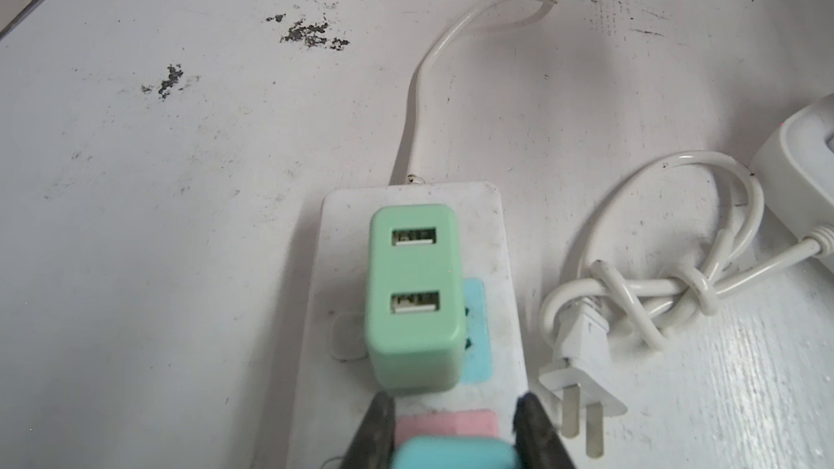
If the loose corded plug located at (576, 375) drifted to the left in the image, would it gain clearance from the mint plug located at (412, 292)?
=> no
Suppose the robot is aiming for the loose corded plug located at (576, 375) but is positioned above the mint plug located at (412, 292) by mistake. To fix this, should it move right or left?
=> right
If the picture loses rows of pixels from its bottom, does the mint plug located at (412, 292) outlast the loose corded plug located at (576, 375)?
=> yes
